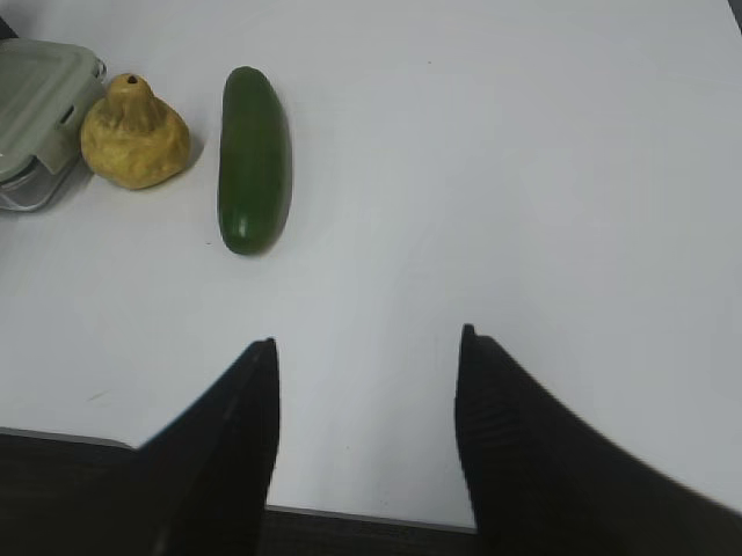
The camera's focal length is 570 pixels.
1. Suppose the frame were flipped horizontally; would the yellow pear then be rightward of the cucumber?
yes
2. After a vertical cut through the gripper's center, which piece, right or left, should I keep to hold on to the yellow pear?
left
